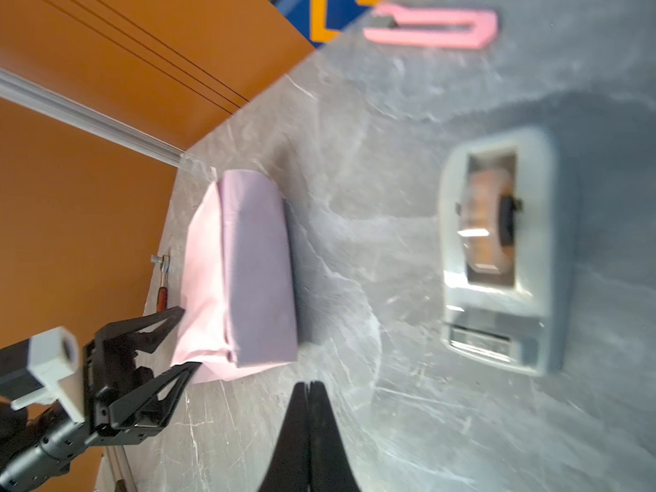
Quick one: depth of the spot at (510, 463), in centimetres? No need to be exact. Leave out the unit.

16

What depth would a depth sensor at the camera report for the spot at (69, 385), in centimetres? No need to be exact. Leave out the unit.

23

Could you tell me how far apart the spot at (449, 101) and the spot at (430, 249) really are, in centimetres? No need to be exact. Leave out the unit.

12

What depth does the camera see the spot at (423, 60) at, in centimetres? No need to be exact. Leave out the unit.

26

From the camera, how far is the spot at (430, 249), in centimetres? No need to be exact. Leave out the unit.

22

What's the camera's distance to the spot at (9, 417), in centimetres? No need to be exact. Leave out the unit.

24

